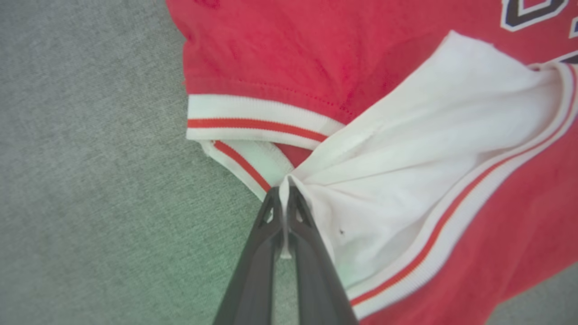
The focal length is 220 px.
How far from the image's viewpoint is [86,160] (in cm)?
12.4

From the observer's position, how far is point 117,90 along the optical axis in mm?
123

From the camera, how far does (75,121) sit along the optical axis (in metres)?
0.12

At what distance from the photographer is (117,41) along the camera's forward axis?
4.87 inches

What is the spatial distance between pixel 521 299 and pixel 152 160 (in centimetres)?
23.6

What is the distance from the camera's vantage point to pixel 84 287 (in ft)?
0.42

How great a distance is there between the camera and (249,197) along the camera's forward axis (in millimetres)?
120

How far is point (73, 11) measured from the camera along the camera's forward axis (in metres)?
0.13

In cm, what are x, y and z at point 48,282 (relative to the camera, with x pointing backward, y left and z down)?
(-12.9, 15.0, 7.9)

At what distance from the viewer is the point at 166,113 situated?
121 millimetres

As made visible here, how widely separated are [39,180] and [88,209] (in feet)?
0.13

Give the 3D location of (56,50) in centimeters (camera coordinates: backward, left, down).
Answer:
(-12.6, 14.0, -6.4)

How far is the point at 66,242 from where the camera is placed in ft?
0.42

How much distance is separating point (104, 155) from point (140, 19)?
3.17 inches

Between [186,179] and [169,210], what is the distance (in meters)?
0.02

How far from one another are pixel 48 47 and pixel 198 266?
16.1 cm

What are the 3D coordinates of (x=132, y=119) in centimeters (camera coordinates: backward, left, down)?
(-12.2, 8.6, -2.1)

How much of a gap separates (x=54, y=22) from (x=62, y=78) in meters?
0.04
